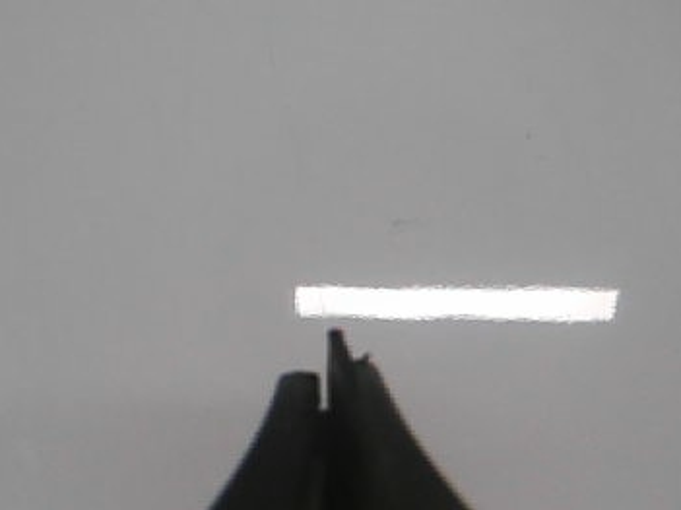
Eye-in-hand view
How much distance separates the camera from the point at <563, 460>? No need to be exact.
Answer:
around 32 centimeters
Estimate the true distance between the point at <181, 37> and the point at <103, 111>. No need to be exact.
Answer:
around 4 centimeters
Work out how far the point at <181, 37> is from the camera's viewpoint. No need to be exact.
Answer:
around 34 centimeters
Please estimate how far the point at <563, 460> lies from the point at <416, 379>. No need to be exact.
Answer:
around 5 centimeters
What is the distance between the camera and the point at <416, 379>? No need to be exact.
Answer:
around 33 centimeters
